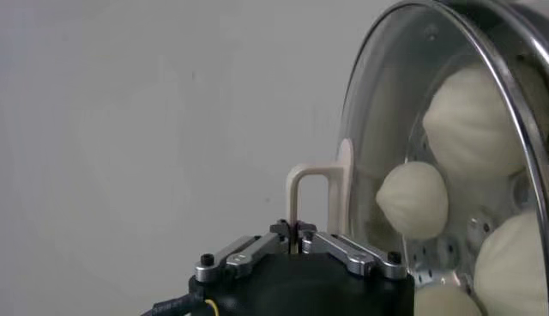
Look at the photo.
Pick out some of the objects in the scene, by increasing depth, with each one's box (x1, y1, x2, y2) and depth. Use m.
1. white steamed bun: [474, 212, 549, 316], 0.129 m
2. white steamed bun: [376, 161, 449, 240], 0.257 m

